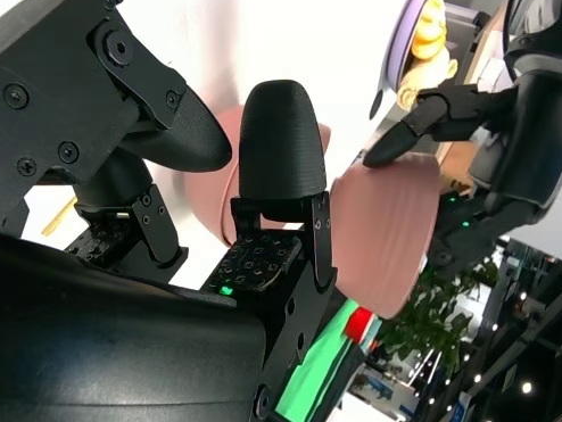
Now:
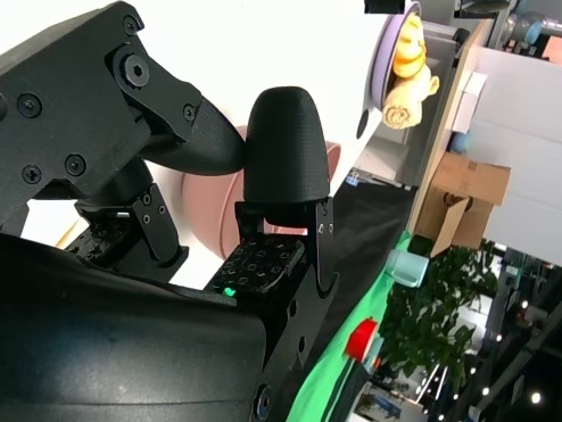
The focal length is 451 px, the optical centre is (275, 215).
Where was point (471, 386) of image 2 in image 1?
[464, 372]
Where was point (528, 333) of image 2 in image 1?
[524, 324]
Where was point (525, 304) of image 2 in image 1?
[523, 295]
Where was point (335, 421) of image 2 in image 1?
[328, 399]
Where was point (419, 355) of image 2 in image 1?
[414, 339]
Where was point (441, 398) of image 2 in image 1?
[433, 383]
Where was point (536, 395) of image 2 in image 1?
[527, 385]
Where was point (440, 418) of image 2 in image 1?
[431, 401]
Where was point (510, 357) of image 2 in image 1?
[504, 347]
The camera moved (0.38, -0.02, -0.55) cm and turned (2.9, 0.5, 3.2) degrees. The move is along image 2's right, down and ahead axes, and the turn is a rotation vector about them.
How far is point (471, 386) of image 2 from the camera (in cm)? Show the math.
In image 1: (464, 372)
Lens distortion: small
Without the rotation = (464, 372) rotated by (-2.9, -0.5, -3.2) degrees = (472, 386)
Shift in x = 472 - 471 = 1 px, too small to triangulate
Depth ≈ 528.3 cm
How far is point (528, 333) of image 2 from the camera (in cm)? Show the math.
In image 1: (524, 324)
Lens distortion: small
Without the rotation = (524, 324) rotated by (-2.9, -0.5, -3.2) degrees = (528, 334)
Shift in y = 334 - 333 = 1 px, too small to triangulate
Depth ≈ 527.3 cm
